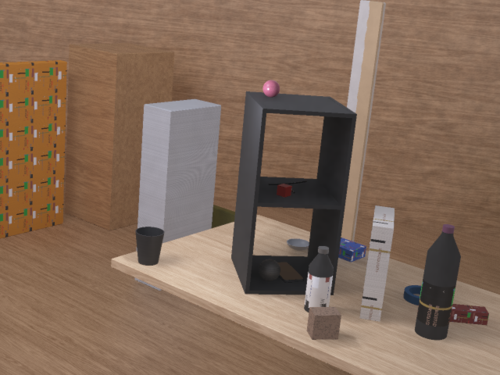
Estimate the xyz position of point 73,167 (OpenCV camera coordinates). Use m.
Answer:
(-1.103, -0.125, 4.796)

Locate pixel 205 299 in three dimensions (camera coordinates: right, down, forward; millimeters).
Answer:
(-126, 320, 2187)

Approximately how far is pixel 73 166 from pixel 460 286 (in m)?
2.977

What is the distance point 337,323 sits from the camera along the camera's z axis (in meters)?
2.004

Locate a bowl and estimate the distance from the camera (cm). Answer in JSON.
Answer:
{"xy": [298, 244], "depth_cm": 268.6}

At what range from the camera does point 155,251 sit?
2378 millimetres

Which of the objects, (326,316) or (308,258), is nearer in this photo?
(326,316)

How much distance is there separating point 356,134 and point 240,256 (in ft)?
4.640

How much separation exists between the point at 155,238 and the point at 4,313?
147.3 centimetres

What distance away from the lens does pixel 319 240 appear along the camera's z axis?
7.973ft

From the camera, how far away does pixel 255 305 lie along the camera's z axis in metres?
2.180

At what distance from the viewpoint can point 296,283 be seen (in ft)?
7.628

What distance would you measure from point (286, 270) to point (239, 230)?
7.70 inches

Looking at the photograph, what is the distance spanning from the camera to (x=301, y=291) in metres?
2.277

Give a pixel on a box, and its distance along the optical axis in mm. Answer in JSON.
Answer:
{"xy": [377, 263], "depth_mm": 2106}

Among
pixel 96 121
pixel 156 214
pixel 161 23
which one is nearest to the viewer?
pixel 156 214

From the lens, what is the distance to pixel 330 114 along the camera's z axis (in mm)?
2134

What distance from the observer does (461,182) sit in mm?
5203

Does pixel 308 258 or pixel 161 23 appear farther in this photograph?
pixel 161 23
